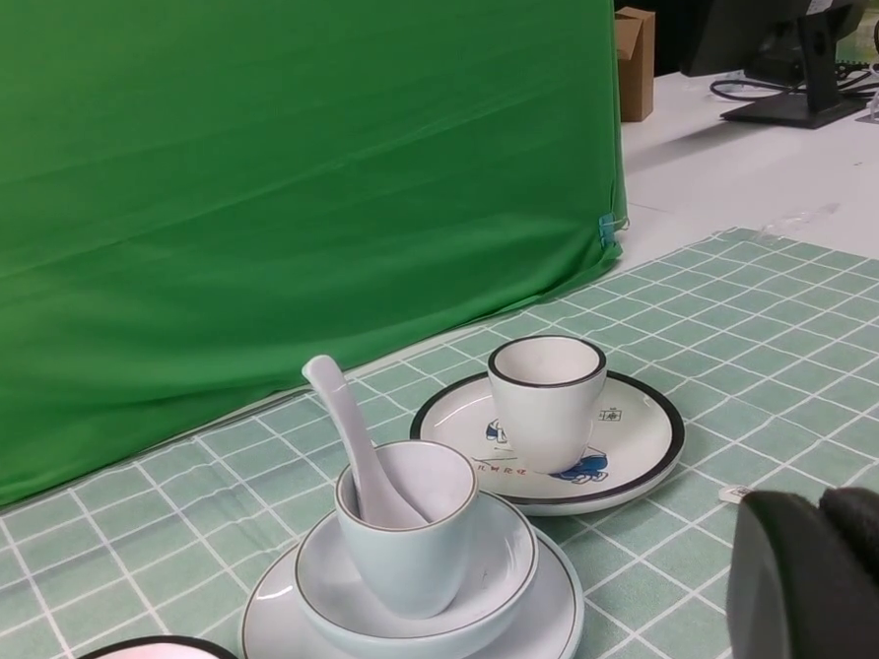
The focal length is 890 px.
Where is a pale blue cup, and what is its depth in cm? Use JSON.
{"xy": [409, 560], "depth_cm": 43.6}
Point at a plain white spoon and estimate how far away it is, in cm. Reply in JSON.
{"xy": [387, 510], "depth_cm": 48.0}
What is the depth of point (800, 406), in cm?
67.3
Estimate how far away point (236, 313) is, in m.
0.71
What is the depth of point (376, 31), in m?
0.71
